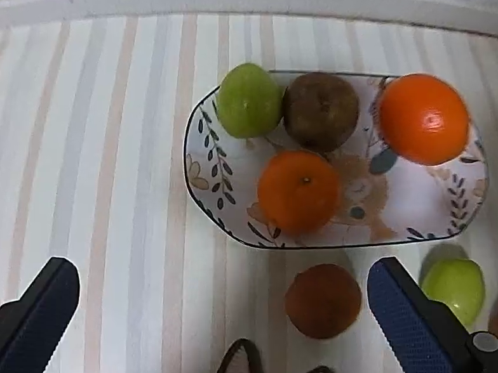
The patterned plate at <396, 200> and the green apple at <248, 102>: distance? Tell me briefly. -> Roughly 0.153 m in a straight line.
Could you tell me the width of the green apple at <248, 102>? Tell me briefly. -> Just about 0.051 m.
How far off is the patterned plate from whoever took this picture? Answer in a sentence. -> I'd estimate 0.309 m.
